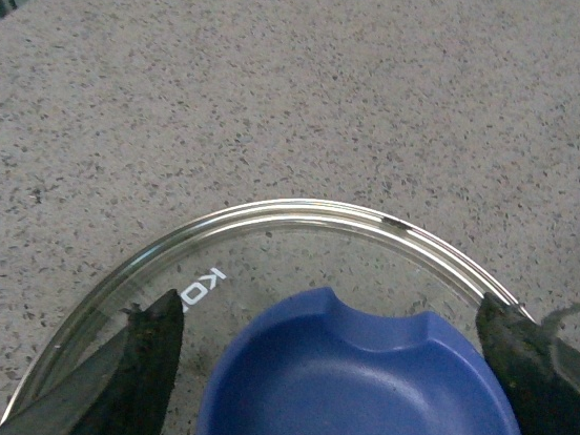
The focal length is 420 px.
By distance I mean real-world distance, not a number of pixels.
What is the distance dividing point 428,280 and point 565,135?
0.398ft

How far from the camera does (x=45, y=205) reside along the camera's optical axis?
152 millimetres

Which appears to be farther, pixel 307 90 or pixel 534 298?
pixel 307 90

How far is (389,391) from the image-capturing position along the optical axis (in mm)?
79

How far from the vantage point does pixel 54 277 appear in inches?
5.36

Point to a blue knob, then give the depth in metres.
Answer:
(363, 391), 0.079 metres

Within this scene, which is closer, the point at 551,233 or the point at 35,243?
the point at 35,243

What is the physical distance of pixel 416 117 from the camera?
20.1 cm

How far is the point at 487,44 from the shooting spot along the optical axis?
0.808 ft

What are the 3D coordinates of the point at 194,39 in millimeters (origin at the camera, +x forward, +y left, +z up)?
(219, 49, 92)

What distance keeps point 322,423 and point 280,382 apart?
0.036 ft

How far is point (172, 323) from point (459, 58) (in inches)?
8.61

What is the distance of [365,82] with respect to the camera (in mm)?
212

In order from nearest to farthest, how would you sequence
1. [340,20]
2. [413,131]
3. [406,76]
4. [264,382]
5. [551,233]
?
1. [264,382]
2. [551,233]
3. [413,131]
4. [406,76]
5. [340,20]

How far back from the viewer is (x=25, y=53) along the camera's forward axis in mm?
201

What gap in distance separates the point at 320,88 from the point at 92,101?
0.344ft

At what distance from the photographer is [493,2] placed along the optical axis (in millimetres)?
276

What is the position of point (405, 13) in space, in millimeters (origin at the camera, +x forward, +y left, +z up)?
(256, -70, 123)
